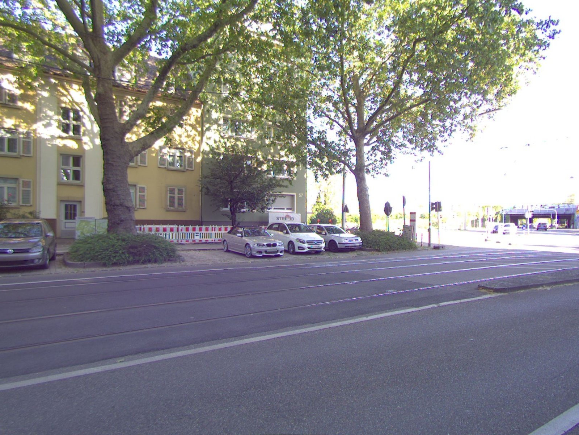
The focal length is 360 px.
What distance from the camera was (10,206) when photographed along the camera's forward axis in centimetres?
2155

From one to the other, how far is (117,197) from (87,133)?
12655 mm

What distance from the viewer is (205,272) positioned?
32.3ft

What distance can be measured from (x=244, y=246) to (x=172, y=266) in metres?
5.17

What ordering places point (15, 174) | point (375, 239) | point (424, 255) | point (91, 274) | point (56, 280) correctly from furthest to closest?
1. point (15, 174)
2. point (375, 239)
3. point (424, 255)
4. point (91, 274)
5. point (56, 280)

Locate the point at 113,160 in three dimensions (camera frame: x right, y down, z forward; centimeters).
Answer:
(-693, -216, 1405)

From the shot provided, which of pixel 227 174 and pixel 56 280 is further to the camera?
pixel 227 174

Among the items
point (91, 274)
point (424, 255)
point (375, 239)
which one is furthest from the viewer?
point (375, 239)

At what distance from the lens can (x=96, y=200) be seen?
23989 mm

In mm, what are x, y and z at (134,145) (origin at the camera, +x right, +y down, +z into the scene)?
(-6519, -2927, 15043)

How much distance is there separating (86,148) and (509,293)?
24993 mm

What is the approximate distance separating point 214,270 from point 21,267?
644cm

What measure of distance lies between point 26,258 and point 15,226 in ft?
4.91

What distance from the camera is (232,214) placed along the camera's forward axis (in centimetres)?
2697

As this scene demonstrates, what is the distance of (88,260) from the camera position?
480 inches

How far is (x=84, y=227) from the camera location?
15.7m

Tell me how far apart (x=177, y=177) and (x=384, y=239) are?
52.6ft

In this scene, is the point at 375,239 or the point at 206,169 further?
the point at 206,169

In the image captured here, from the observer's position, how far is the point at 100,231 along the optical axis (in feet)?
44.5

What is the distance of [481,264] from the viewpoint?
11835mm

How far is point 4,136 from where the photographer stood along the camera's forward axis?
21.7m

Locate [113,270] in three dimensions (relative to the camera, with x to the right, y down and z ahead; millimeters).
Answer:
(-5128, 1481, 10398)

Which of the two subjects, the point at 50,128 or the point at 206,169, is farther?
the point at 206,169
